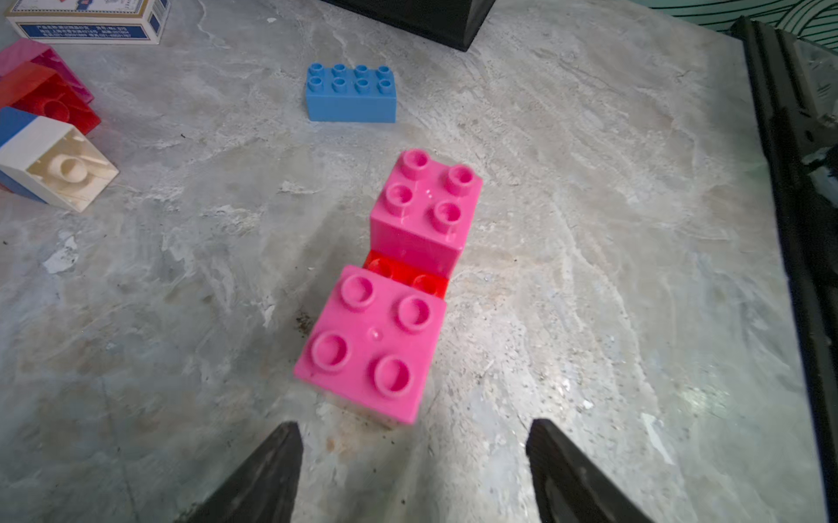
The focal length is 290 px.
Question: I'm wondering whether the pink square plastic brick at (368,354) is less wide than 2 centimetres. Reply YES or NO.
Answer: NO

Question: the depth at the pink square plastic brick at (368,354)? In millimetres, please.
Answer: Approx. 74 millimetres

